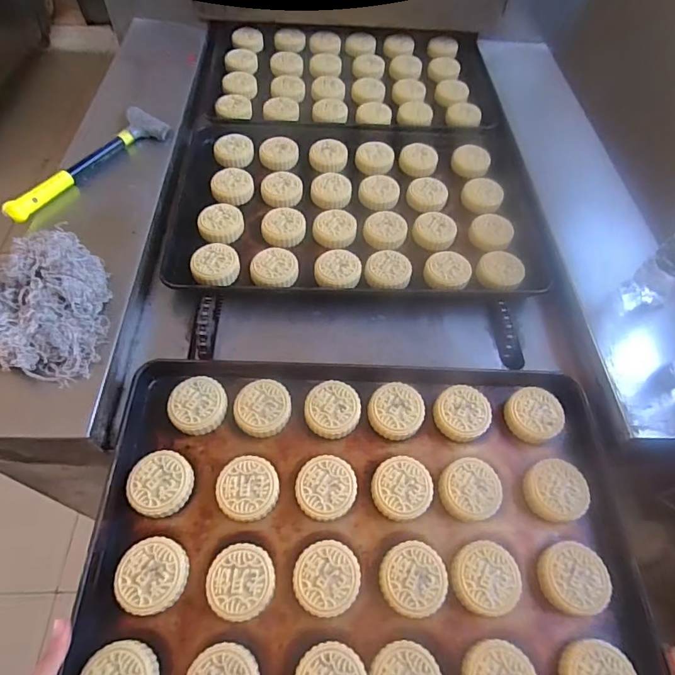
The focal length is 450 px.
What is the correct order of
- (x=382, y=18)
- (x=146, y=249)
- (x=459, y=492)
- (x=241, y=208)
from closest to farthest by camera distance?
(x=459, y=492)
(x=146, y=249)
(x=241, y=208)
(x=382, y=18)

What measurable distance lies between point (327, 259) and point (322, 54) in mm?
622

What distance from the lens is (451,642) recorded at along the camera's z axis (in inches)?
18.36

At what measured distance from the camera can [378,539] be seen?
51.8 cm

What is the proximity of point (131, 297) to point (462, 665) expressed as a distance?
601 mm

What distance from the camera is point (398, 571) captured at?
484 millimetres

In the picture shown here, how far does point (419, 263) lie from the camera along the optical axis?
71.3 centimetres

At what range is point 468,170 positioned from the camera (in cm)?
83.9

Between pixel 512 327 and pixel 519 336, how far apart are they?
2.4cm

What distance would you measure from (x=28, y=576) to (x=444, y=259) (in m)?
1.750

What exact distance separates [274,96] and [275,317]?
1.785 feet

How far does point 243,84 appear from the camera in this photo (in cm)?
94.7

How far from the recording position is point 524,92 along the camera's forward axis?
3.333ft

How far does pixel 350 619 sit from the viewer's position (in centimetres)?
48.0

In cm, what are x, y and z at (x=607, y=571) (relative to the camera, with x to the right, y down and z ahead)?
(30.7, 26.5, 50.5)

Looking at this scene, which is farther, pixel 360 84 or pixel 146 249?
pixel 360 84

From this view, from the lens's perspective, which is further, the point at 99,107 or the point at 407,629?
the point at 99,107

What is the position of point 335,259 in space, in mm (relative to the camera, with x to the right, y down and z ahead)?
(-3, -121, 686)

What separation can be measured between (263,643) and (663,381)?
58.0cm

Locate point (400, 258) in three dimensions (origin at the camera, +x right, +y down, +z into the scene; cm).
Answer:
(9.9, -12.3, 69.5)

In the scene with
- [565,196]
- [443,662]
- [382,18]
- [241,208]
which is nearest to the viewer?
[443,662]

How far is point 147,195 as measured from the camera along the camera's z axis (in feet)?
2.411
